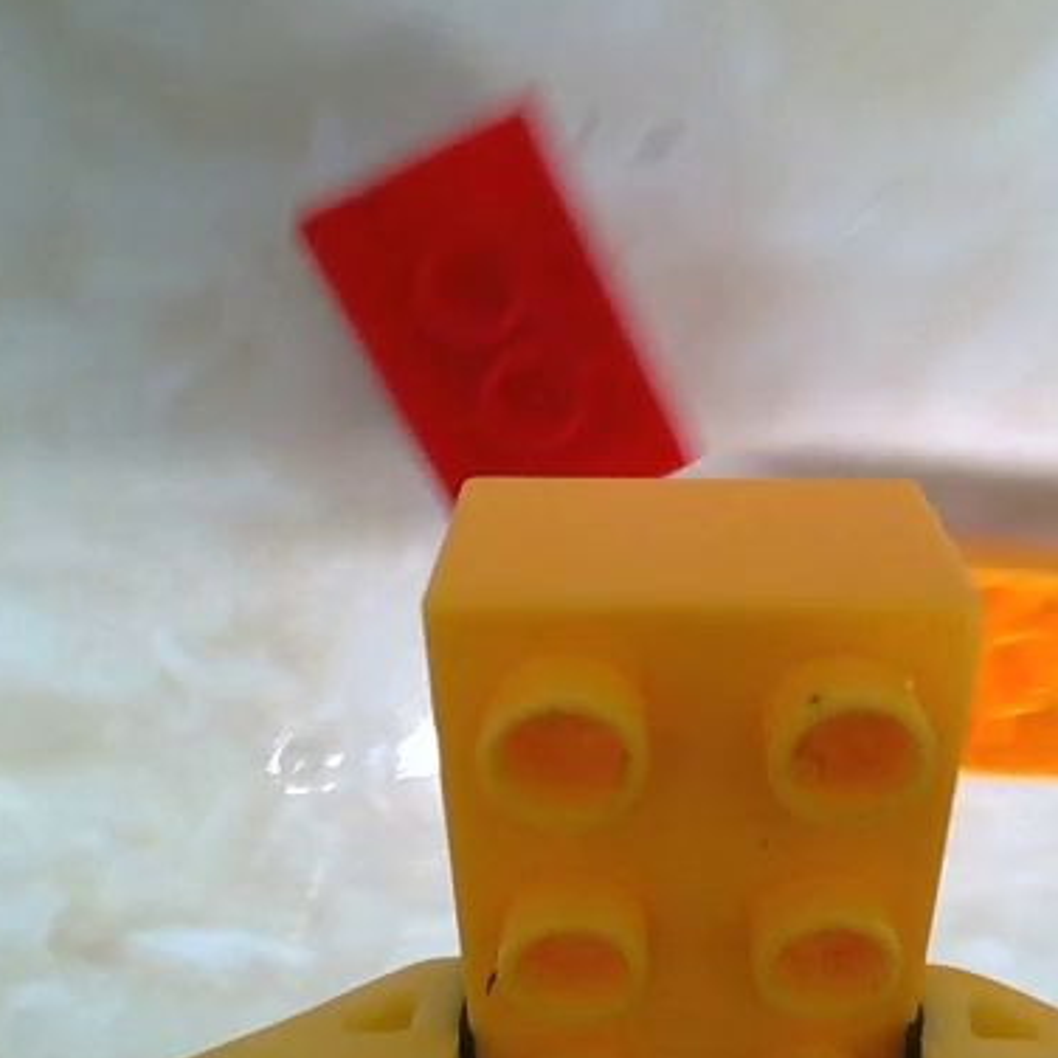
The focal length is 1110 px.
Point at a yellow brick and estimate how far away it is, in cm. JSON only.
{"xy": [704, 682], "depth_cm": 6.3}
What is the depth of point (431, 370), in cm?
13.7
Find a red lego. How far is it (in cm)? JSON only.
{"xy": [460, 268], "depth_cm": 13.4}
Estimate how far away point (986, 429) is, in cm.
16.9
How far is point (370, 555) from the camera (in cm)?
16.7
